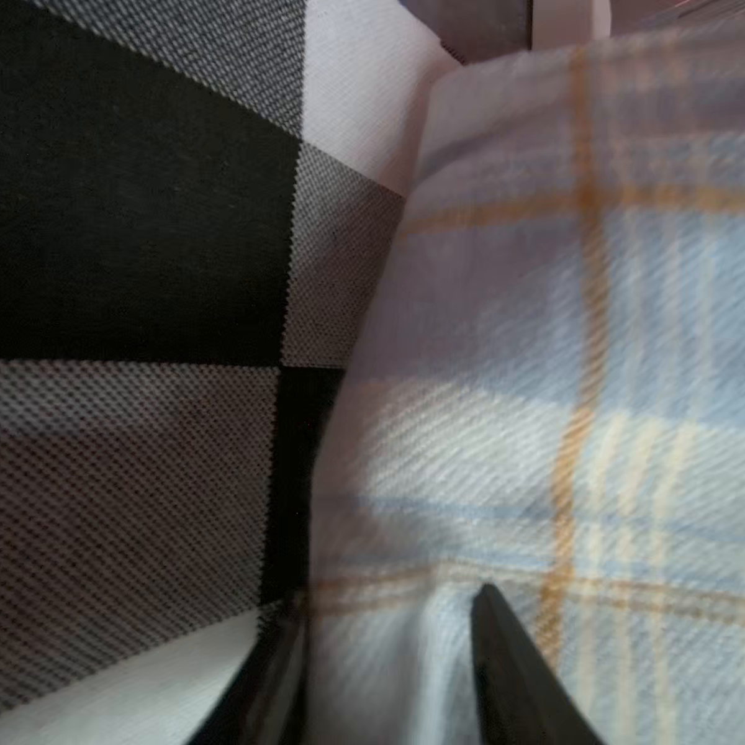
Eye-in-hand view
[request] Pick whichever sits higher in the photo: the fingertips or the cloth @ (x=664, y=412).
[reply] In the photo, the cloth @ (x=664, y=412) appears higher than the fingertips.
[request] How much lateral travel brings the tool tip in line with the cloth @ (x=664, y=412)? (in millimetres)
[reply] My estimate is 60 millimetres to the right.
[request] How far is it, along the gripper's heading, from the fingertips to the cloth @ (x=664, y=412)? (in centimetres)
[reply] Still 1.6 centimetres.
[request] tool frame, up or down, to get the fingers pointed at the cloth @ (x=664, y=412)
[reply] It's up in the gripper's frame.
